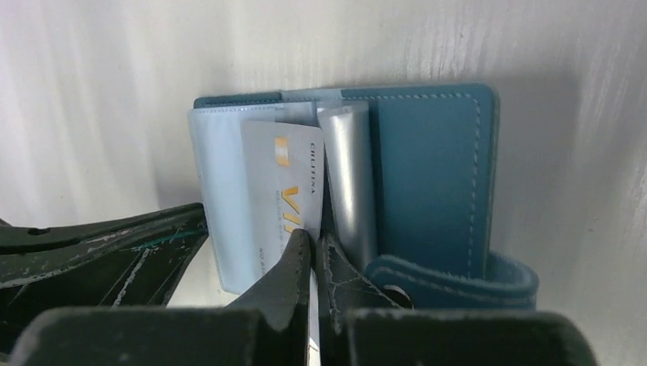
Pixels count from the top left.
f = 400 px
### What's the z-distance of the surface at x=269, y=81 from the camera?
around 0.170 meters

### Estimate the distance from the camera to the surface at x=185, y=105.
around 0.208 meters

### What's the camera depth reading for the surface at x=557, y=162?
around 0.113 meters

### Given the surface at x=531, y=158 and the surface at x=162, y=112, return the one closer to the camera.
the surface at x=531, y=158

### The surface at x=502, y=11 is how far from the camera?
around 0.113 meters

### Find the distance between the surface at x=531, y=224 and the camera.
around 0.122 meters

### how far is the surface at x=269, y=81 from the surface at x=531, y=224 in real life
around 0.115 meters

